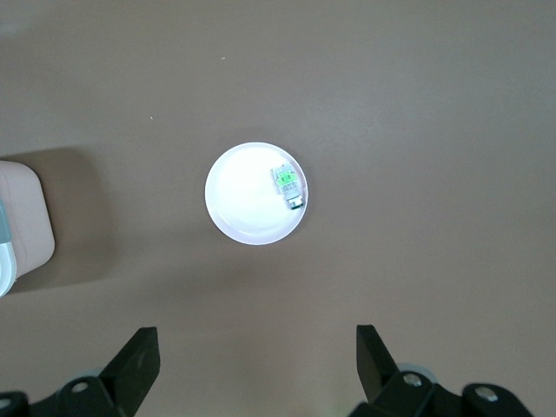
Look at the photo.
The forward distance from the fingertips along the gripper's axis to the green-marked component at (288,185) is 431 millimeters.
The planar move that aligns the end effector with the green-marked component at (288,185) is 31 millimeters to the right and 53 millimeters up.
